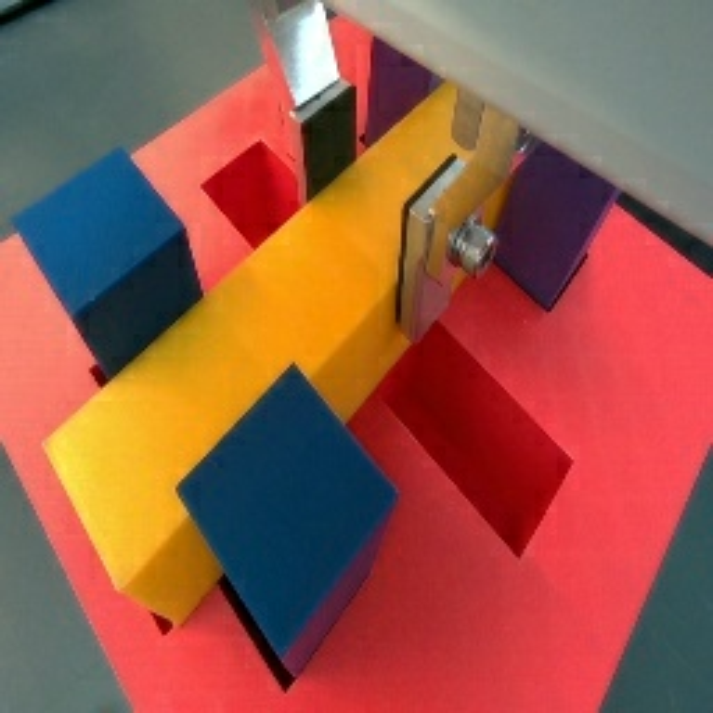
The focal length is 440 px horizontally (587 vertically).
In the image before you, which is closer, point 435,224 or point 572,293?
point 435,224

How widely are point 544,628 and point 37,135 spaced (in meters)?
0.34

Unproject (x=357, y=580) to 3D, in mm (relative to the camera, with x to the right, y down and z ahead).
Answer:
(2, 42, 109)

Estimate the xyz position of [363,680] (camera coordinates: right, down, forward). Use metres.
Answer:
(0.004, 0.066, 0.117)

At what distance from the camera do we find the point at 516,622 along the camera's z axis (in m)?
0.12

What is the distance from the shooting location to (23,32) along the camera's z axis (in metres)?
0.31

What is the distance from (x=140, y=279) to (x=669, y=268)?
0.659ft

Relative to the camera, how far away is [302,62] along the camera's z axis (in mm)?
122

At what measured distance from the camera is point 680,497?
0.14 metres

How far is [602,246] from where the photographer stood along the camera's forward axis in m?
0.18

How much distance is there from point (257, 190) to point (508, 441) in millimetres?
146

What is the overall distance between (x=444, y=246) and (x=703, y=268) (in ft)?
0.70

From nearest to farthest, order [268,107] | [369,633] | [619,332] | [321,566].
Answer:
[321,566], [369,633], [619,332], [268,107]

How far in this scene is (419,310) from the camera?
4.95 inches

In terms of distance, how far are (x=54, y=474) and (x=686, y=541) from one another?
0.25 m

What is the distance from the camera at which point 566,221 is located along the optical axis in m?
0.14

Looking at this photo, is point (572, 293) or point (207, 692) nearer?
point (207, 692)

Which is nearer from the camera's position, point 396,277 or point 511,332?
point 396,277

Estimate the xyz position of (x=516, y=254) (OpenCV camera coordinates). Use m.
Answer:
(0.065, -0.029, 0.167)

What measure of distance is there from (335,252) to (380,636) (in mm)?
84

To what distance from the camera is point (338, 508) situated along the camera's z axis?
0.267 ft

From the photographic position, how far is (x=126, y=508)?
0.10m

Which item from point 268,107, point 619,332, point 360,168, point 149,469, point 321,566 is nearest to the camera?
point 321,566
